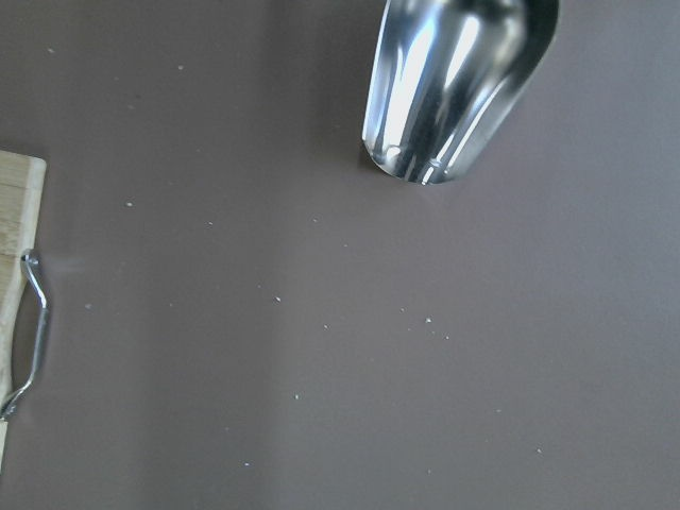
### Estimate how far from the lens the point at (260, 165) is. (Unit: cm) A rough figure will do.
32 cm.

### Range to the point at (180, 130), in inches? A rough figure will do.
13 in.

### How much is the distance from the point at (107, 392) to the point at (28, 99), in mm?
200 mm.

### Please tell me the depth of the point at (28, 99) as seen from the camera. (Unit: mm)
317 mm.

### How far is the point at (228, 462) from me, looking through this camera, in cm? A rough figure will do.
34 cm.

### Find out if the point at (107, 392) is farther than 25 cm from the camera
Yes.

